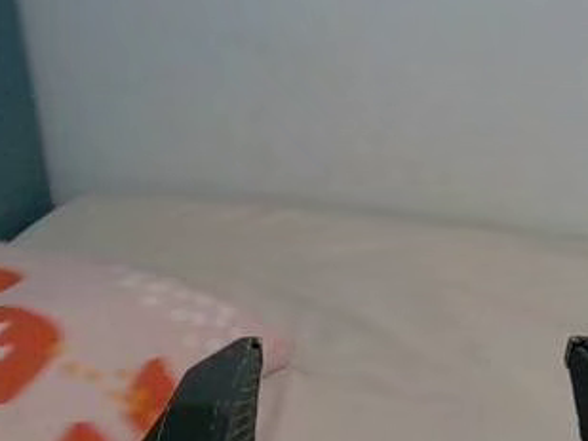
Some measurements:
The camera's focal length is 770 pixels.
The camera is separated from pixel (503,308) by 75.4 centimeters.
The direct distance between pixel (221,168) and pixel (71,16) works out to 24.1 centimeters.
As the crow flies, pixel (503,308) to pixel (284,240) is 25.7 centimeters.
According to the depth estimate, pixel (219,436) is 8.2 centimeters from the camera.
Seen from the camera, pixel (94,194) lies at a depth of 97.7 centimeters.
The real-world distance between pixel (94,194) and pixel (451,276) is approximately 46.0 centimeters.
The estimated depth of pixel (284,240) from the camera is 87.0 centimeters.
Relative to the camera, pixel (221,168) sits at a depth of 94.1 centimeters.
